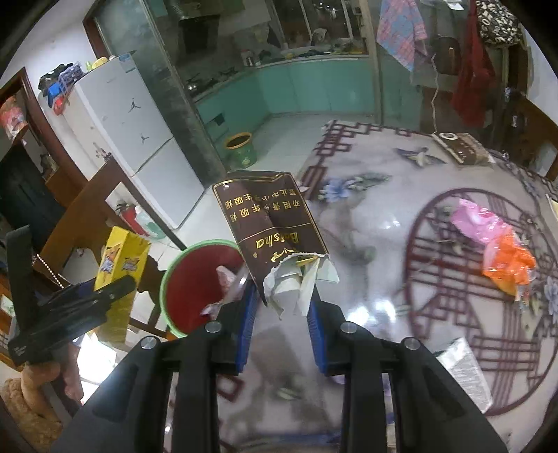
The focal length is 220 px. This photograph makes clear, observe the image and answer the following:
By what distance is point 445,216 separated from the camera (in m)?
0.296

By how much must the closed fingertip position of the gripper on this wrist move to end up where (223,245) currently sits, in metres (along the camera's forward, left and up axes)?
(0.366, 0.134, 0.012)

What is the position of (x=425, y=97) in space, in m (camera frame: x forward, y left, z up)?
(0.688, -0.700, 0.661)

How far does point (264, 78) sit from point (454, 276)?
2.748m

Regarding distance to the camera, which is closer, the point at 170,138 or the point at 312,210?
the point at 312,210

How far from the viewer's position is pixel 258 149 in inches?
81.28

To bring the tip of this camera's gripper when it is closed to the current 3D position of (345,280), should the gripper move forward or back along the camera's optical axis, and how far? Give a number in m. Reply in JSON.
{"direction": "forward", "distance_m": 0.156}

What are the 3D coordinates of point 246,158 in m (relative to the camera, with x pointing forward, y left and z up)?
(1.841, 0.298, 0.691)

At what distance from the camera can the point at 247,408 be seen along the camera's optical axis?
0.675 ft

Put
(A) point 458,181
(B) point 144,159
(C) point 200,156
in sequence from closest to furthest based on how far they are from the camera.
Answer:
(A) point 458,181
(B) point 144,159
(C) point 200,156

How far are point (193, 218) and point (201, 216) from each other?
3.26 inches

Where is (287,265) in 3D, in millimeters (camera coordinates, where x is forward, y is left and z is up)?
(106, -4, -15)

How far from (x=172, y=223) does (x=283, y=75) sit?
2035 mm

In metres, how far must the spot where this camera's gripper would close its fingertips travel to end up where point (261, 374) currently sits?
0.178

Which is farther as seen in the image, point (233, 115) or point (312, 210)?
point (233, 115)

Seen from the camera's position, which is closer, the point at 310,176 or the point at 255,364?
the point at 255,364

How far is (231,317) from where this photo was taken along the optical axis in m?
0.090

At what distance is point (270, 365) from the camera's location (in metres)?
0.239

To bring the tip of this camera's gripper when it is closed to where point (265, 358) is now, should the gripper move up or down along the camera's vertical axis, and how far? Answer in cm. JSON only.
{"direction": "down", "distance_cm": 12.3}

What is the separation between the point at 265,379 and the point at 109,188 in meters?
0.638

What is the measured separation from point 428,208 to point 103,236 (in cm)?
81.2

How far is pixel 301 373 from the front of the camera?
22.4 centimetres

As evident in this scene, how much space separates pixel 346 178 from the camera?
0.409 meters

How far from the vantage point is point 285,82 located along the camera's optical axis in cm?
207.4

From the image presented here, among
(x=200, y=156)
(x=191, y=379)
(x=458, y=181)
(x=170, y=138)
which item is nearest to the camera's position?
(x=191, y=379)

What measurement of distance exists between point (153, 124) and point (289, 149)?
4.045 ft

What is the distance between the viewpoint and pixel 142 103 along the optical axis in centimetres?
105.0
